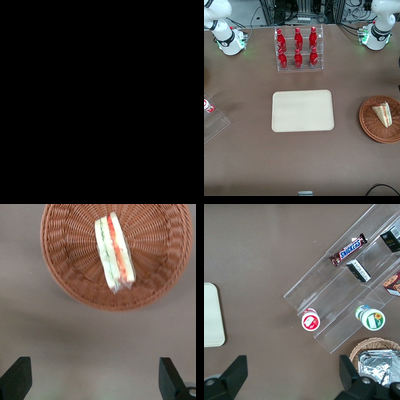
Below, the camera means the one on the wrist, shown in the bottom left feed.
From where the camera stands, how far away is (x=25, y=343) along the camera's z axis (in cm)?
59.2

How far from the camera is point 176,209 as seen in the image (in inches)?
15.17

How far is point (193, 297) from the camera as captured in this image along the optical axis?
49.1cm

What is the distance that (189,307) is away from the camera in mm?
503

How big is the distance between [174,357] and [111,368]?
169 millimetres

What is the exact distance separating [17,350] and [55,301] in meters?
0.186

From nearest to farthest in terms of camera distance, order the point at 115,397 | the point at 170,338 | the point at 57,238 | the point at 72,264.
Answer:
the point at 57,238 → the point at 72,264 → the point at 170,338 → the point at 115,397

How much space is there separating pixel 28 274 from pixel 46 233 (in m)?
0.129

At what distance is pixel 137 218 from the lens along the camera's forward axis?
431 mm

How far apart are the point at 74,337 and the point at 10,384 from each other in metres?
0.449

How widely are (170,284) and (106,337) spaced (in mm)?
219

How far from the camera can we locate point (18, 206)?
0.457 m

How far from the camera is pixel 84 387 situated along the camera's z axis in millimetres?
633

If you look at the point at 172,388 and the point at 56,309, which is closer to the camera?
the point at 172,388

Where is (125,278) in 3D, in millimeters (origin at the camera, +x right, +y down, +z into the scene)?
(47, -40, 371)

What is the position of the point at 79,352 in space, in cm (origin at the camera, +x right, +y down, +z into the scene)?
(-4.7, 13.2, 58.6)

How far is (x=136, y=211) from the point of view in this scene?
0.425 m

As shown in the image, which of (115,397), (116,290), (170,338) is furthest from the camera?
(115,397)

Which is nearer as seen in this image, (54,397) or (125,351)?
(125,351)

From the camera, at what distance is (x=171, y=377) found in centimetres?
11.8

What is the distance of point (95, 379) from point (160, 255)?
1.246ft

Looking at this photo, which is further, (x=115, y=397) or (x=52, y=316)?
(x=115, y=397)

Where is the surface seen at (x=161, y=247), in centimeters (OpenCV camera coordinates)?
(13.4, -11.6, 44.8)
